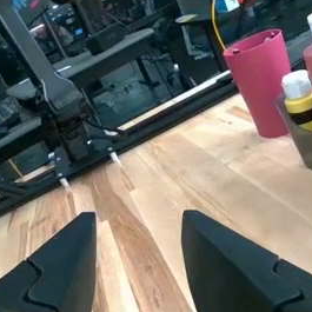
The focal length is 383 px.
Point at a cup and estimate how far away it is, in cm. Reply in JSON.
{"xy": [265, 80], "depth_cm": 49.3}
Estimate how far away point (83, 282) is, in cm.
7.9
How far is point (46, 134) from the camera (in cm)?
76.0
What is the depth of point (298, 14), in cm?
366.8
